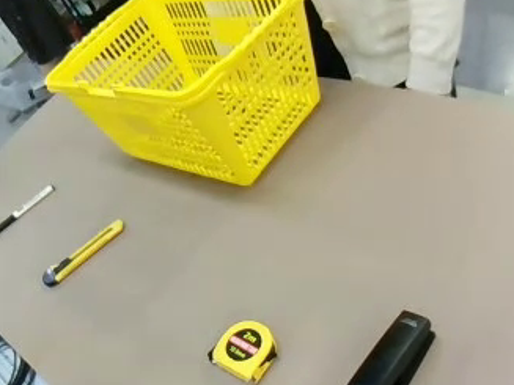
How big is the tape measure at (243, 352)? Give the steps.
Physical span ≈ 6.0 cm
Edge pixels: (231, 372), (263, 324)
Span in the image = sqrt((263 - 231)^2 + (372 - 324)^2) = 58 px
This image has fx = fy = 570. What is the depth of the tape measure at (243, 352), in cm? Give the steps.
Distance = focal length * physical span / span in the image = 570 * 6.0 / 58 = 59.0 cm
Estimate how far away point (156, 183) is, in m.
0.854
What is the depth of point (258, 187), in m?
0.741
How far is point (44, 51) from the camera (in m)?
2.567
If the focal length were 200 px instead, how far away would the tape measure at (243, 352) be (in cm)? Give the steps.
Distance = focal length * physical span / span in the image = 200 * 6.0 / 58 = 20.7 cm
